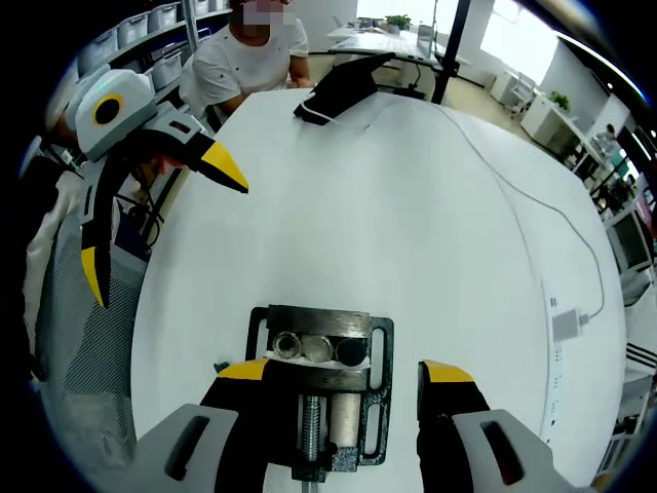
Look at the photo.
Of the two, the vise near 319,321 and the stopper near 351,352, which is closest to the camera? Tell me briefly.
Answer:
Closer: the stopper
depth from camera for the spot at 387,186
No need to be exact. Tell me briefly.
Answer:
Approximately 272 millimetres.
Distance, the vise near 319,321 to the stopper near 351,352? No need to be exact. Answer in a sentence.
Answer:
It's about 38 millimetres.
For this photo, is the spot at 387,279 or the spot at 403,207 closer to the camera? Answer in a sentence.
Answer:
The spot at 387,279 is closer to the camera.
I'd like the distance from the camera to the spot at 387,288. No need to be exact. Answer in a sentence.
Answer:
It's roughly 216 millimetres from the lens.
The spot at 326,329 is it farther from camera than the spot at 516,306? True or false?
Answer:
false
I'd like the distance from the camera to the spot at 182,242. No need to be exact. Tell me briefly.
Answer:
Depth: 229 millimetres.
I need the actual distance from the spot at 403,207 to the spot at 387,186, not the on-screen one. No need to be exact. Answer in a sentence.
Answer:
It comes to 39 millimetres.
